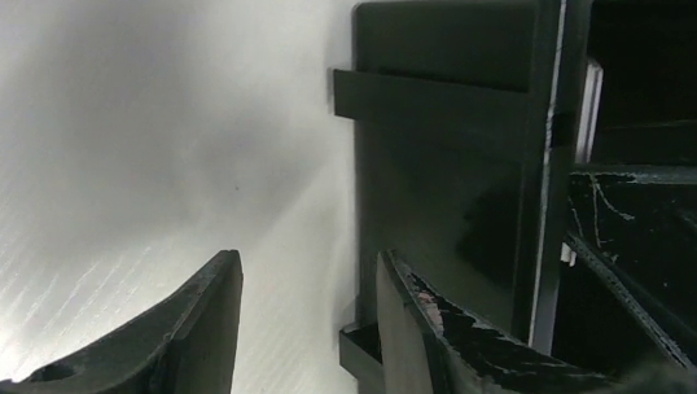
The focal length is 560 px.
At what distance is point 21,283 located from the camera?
0.133 m

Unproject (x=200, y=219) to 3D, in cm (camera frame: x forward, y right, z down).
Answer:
(15.8, -4.3, 0.6)

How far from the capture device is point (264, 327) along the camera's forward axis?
0.182 metres

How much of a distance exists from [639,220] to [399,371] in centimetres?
7.1

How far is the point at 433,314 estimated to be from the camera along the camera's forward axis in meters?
0.099

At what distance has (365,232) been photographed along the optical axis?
189 mm

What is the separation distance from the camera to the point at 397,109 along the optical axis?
0.501 ft

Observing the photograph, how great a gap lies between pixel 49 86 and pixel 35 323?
6.0 centimetres

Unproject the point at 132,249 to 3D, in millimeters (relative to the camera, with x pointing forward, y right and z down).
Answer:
(149, -59, 14)

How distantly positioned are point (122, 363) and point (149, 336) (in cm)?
1.2

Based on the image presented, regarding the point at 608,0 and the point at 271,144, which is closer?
the point at 608,0

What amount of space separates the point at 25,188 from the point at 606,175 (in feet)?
0.454

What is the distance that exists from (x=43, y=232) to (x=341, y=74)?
0.093m

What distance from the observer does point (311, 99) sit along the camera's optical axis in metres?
0.171

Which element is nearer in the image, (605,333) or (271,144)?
(605,333)

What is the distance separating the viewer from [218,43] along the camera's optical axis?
5.85 inches

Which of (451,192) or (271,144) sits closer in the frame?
(451,192)

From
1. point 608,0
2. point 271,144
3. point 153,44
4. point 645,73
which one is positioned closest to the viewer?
point 608,0

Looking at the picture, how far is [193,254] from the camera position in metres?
0.160

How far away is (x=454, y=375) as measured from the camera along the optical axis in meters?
0.073

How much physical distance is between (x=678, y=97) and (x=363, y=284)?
12.5 cm

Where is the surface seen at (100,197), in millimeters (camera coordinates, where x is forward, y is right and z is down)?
(140, -64, 0)

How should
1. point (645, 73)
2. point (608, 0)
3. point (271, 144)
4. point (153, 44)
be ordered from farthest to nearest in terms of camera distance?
point (645, 73)
point (271, 144)
point (153, 44)
point (608, 0)
